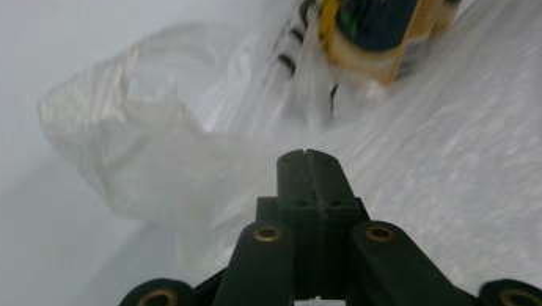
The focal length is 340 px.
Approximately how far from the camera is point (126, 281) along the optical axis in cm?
15.1

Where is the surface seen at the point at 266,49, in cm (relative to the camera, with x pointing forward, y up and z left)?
(23.2, 7.0, 0.3)

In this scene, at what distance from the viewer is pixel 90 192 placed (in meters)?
0.173

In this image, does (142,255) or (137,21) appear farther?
(137,21)

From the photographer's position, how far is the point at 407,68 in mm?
210

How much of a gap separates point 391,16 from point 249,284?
0.155m

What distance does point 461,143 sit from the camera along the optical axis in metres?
0.206

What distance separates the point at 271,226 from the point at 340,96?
153 mm

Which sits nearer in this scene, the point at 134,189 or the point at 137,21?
the point at 134,189

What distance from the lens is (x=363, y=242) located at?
68 mm

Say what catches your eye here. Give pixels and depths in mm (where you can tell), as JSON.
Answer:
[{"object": "bottle", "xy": [385, 16], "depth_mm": 168}, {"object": "film", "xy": [176, 148]}]

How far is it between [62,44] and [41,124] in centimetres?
7.3

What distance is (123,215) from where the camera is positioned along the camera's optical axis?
16.7cm

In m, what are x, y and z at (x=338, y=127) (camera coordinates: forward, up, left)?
(0.205, 0.015, -0.041)

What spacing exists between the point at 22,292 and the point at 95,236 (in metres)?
0.035

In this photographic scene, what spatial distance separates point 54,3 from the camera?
253 millimetres

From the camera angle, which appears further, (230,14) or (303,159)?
(230,14)

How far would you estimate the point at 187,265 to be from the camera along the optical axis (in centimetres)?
15.7
